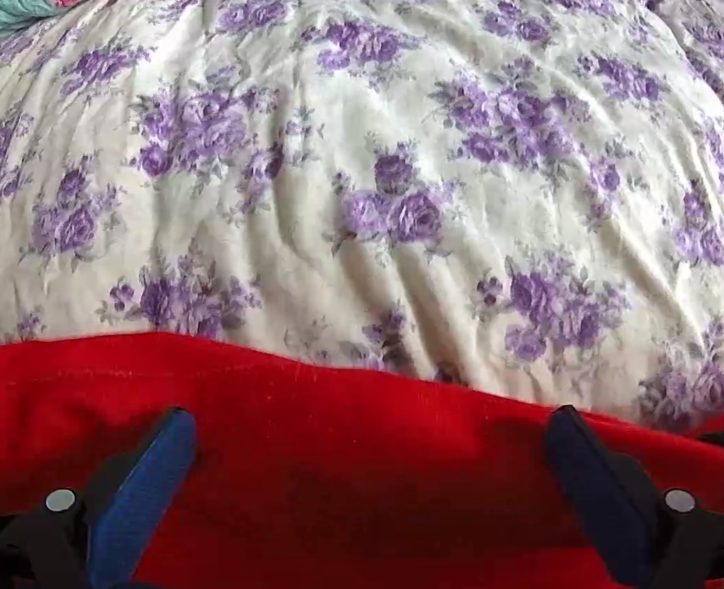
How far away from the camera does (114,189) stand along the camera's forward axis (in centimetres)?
16.6

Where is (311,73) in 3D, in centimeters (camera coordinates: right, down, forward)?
(-2.6, -11.0, 19.2)

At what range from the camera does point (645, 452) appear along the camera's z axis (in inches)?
3.68

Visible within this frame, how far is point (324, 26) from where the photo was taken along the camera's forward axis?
0.662ft

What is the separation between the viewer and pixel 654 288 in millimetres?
155

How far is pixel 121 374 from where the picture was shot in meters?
0.12

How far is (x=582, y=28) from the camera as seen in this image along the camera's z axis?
0.21 m

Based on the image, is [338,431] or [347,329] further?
[347,329]

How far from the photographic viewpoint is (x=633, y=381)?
14.4 cm

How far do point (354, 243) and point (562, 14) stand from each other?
216mm

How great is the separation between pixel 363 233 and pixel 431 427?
0.08 m

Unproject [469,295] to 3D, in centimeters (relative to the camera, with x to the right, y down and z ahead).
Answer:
(4.1, 0.0, 15.7)

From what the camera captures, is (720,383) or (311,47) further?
(311,47)

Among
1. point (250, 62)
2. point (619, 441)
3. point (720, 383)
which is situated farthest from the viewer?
point (250, 62)

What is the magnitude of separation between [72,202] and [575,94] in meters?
0.26

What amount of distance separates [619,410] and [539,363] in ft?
0.13

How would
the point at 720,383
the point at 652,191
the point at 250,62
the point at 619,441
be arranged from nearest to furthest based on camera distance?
1. the point at 619,441
2. the point at 720,383
3. the point at 652,191
4. the point at 250,62

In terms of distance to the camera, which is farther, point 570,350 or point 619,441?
point 570,350

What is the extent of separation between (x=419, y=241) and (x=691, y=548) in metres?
0.14

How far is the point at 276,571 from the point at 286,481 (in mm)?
34

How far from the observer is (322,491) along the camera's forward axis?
10.5cm

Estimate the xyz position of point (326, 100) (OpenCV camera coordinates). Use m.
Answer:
(-0.017, -0.092, 0.187)

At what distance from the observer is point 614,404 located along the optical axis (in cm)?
14.2
